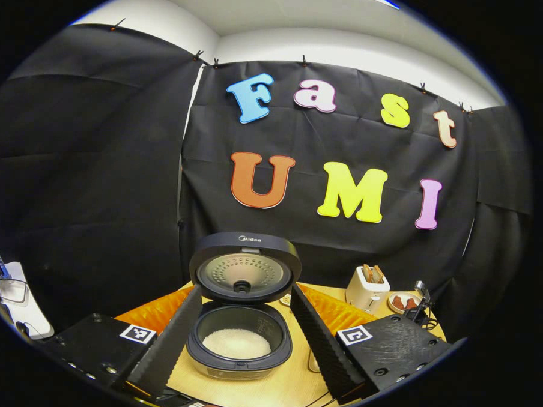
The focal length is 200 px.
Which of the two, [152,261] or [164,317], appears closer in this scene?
[164,317]

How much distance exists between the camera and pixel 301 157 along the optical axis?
0.89 metres

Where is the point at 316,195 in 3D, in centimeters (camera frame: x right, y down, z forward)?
(21.0, -4.3, 88.1)

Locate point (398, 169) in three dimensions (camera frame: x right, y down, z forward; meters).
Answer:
(0.658, -0.196, 0.814)

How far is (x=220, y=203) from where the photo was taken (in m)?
0.94

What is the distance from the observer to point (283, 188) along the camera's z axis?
0.91m

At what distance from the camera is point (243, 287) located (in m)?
0.38

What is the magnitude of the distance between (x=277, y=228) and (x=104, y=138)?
92.0 cm

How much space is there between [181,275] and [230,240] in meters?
0.96

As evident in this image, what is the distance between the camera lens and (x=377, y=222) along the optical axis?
2.751 ft

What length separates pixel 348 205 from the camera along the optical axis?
33.84 inches

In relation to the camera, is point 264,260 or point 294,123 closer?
point 264,260

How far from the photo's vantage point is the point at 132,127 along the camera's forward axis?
630 mm

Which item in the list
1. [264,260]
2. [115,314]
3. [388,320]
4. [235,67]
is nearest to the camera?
[388,320]

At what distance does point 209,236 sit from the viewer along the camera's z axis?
12.41 inches

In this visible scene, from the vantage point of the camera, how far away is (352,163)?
33.60 inches

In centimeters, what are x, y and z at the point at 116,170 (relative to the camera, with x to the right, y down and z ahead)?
(-65.9, -16.7, 61.0)

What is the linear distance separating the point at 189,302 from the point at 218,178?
35.29 inches

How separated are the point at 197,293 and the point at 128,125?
887 mm

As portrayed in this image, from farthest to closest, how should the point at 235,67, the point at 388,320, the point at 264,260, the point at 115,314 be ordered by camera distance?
the point at 235,67
the point at 115,314
the point at 264,260
the point at 388,320

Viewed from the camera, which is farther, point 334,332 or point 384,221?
point 384,221

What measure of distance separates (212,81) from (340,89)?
0.76 meters

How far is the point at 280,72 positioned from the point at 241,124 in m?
0.45
